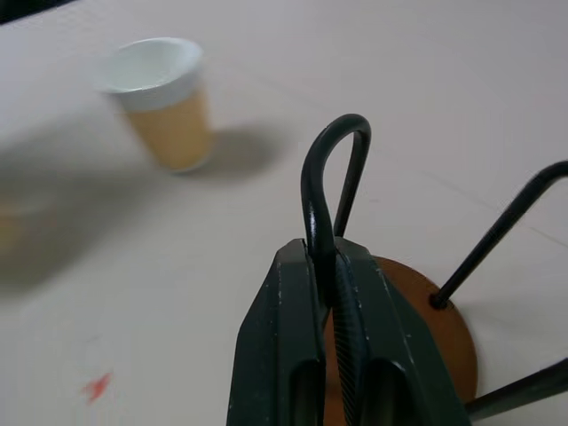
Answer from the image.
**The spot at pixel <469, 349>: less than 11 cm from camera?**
no

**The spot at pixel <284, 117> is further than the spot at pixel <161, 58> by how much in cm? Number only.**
5.6

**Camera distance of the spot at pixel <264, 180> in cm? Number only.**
28.3

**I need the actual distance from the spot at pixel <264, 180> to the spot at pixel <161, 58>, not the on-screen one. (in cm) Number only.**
12.7

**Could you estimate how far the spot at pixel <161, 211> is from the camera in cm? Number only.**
27.1

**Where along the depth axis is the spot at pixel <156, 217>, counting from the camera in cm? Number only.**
26.7

